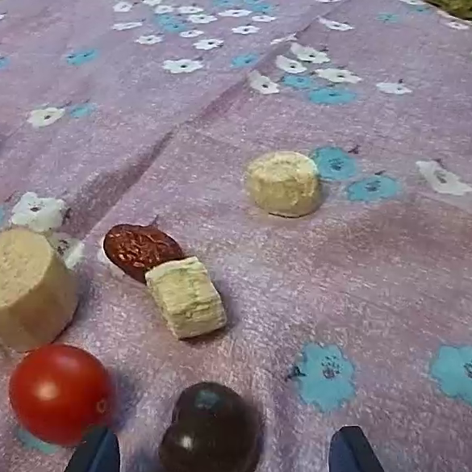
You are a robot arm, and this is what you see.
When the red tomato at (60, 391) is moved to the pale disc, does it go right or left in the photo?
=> right
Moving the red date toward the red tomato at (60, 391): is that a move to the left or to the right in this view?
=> left
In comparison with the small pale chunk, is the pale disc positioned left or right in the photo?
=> right
